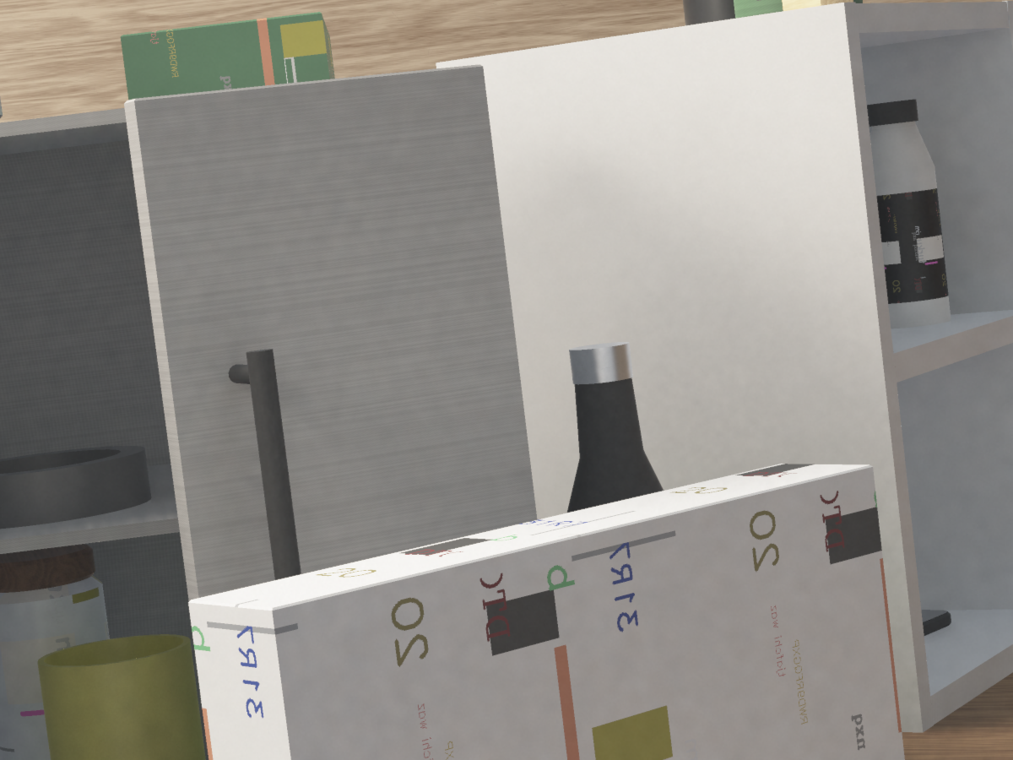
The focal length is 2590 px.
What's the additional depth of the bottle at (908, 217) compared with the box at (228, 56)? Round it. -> About 36 cm.
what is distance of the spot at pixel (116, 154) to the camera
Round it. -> I'd estimate 138 cm.
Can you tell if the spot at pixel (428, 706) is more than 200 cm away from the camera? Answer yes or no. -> No
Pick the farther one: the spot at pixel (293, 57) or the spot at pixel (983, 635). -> The spot at pixel (983, 635) is further away.
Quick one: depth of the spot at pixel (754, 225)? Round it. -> Maybe 139 cm.
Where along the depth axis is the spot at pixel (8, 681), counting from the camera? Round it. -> Roughly 129 cm from the viewpoint.
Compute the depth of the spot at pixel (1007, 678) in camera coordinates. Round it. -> 149 cm, roughly.
